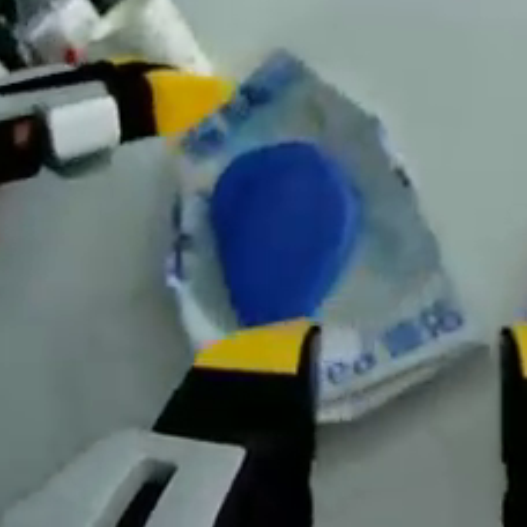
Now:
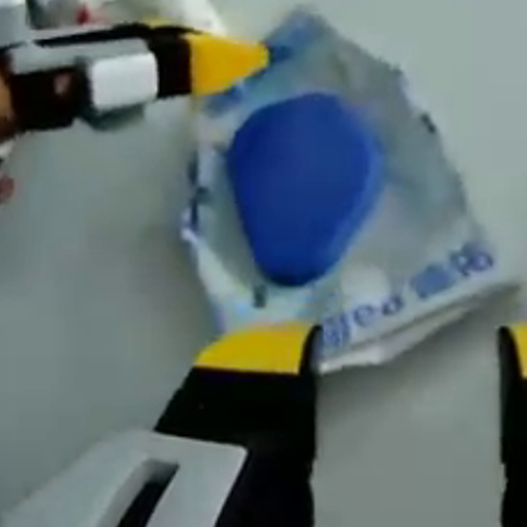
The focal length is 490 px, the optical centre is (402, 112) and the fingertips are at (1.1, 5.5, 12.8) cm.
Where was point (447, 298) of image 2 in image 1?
[416, 357]
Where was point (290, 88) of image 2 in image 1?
[270, 134]
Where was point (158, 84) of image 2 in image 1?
[120, 128]
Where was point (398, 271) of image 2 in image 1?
[371, 328]
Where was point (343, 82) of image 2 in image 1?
[320, 128]
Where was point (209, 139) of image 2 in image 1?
[192, 184]
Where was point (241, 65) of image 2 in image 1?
[205, 103]
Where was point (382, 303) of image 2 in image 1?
[354, 361]
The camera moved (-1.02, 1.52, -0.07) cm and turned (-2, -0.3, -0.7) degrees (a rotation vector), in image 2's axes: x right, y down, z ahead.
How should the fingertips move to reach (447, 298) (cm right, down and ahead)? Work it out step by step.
Same point in image 1: (416, 357)
Lens distortion: too large to triangulate
Depth by eye ≈ 14.6 cm
Right of the camera ≈ 1.4 cm
Down from the camera ≈ 5.9 cm
From the fingertips = (right, down, depth) - fingertips = (1.4, 5.9, 14.6) - (1.1, 5.5, 12.8) = (0.3, 0.4, 1.8) cm
Is that point where the fingertips would close? no
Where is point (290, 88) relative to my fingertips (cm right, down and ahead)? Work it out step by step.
Same point in image 1: (270, 134)
Lens distortion: small
Without the rotation = (270, 134) rotated by (2, 0.3, 0.7) degrees = (273, 115)
Parallax in y = 115 - 88 = 27 px
Pixels from centre = 115 - 112 = 3 px
Depth = (focal length · move down - pixels from centre · move ahead) / parallax = (490 · 1.52 - 3 · (-0.07)) / 27 = (744.8 - (-0.21)) / 27 = 745.01 / 27 = 27.6 cm
Right of the camera = (x - centre x) · depth / focal length = (290 - 402) · 27.6 / 490 = -6.3 cm
Down from the camera = (y - centre y) · depth / focal length = (88 - 112) · 27.6 / 490 = -1.4 cm
From the fingertips = (right, down, depth) - fingertips = (-6.3, -1.4, 27.6) - (1.1, 5.5, 12.8) = (-7.4, -6.9, 14.8) cm
Is that point where the fingertips would close? no
